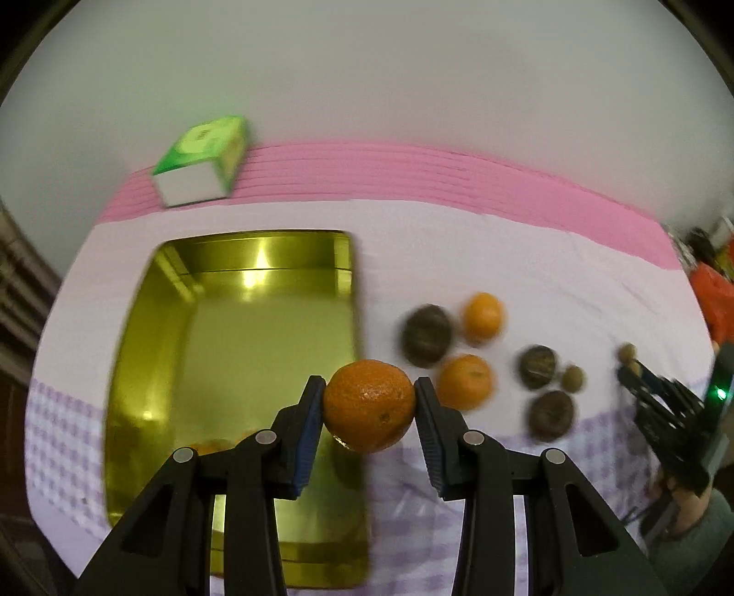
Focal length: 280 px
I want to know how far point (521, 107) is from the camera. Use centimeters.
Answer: Roughly 28.7 cm from the viewpoint.
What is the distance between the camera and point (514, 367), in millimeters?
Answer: Looks like 209 mm.
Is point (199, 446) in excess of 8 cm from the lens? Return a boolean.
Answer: true
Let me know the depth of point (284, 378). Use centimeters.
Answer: Somewhere near 19.2 cm.
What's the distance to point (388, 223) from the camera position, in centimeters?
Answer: Its depth is about 27.8 cm.
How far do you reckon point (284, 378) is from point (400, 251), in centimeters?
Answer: Roughly 15.5 cm in a straight line.
